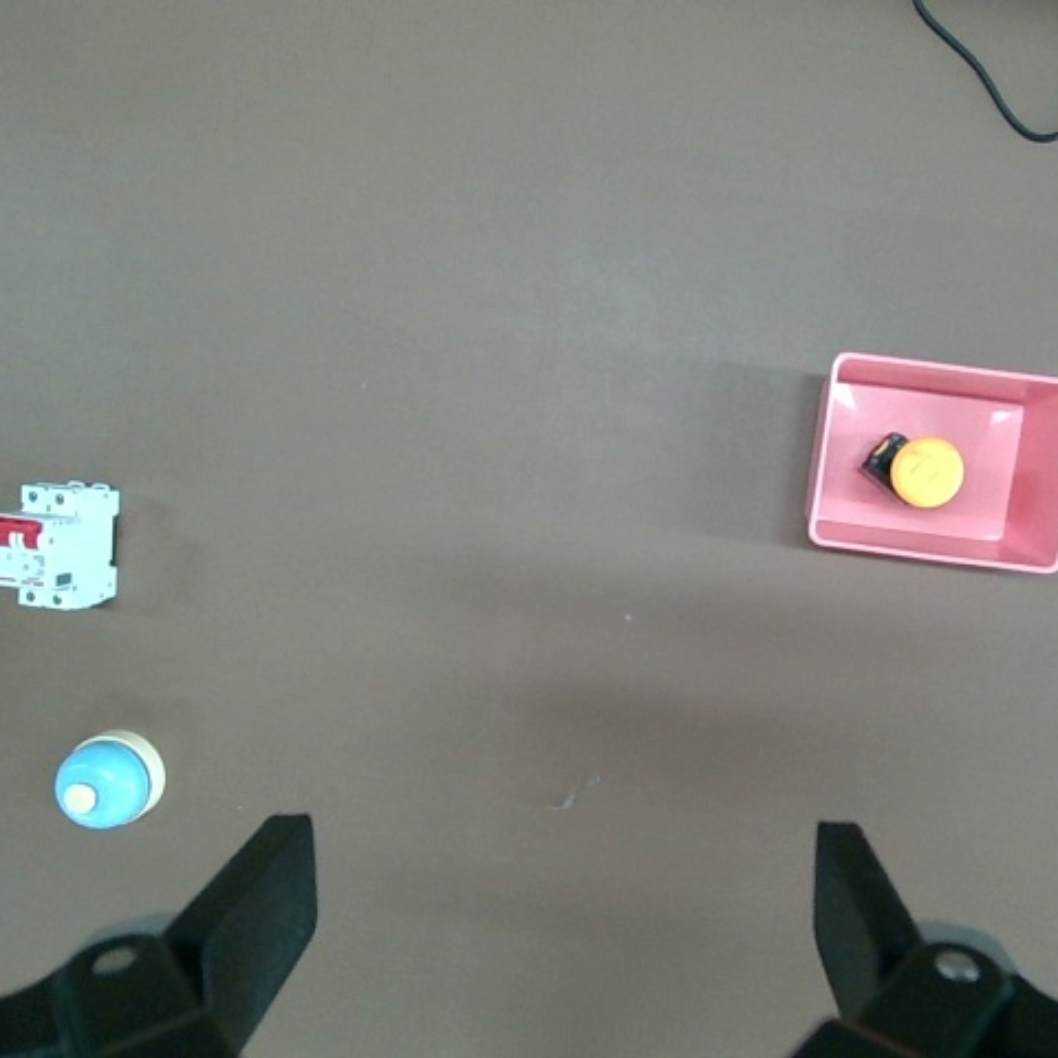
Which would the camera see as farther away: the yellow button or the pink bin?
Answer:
The pink bin.
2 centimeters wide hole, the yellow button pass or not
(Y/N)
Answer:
N.
